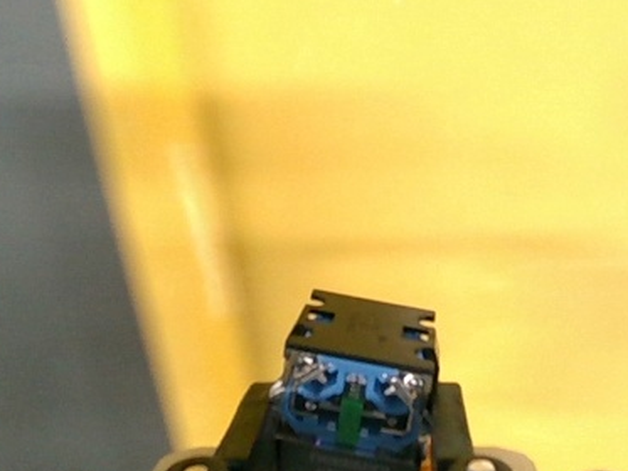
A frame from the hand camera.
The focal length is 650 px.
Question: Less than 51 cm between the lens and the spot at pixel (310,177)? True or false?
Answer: true

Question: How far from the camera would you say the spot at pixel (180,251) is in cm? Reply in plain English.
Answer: The distance between the lens and the spot at pixel (180,251) is 25.2 cm.

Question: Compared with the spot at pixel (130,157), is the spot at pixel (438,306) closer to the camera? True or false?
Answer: false

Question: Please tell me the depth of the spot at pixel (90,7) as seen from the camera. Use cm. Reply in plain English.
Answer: From where the picture was taken, the spot at pixel (90,7) is about 20.6 cm away.

